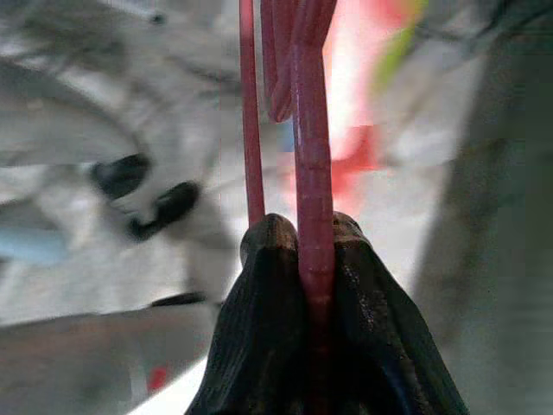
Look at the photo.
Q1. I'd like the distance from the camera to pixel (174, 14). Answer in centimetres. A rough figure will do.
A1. Roughly 95 cm from the viewpoint.

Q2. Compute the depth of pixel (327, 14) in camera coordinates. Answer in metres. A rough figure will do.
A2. Roughly 0.07 m from the viewpoint.

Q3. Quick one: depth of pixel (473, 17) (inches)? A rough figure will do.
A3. 37 in, roughly.

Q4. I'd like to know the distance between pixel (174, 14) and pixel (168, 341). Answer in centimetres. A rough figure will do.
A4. Approximately 93 cm.

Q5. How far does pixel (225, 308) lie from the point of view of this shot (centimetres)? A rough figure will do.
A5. Roughly 6 cm.

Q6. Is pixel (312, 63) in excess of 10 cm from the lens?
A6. Nope

